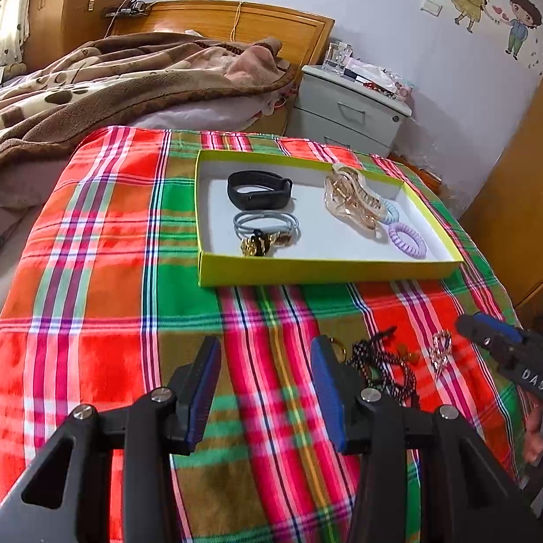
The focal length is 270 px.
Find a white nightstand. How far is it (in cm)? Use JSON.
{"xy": [333, 111], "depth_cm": 80.9}
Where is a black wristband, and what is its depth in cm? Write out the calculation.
Position in the image: (274, 199)
Opposite edges: (227, 190), (291, 190)
Size in pixels = 291 - 227 = 64 px
True size: about 6.2 cm
Depth = focal length * true size / size in pixels = 270 * 6.2 / 64 = 26.2 cm
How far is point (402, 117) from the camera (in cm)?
72.6
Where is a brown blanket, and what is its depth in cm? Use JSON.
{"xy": [115, 79], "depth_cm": 58.4}
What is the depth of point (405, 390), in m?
0.170
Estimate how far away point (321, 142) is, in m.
0.903
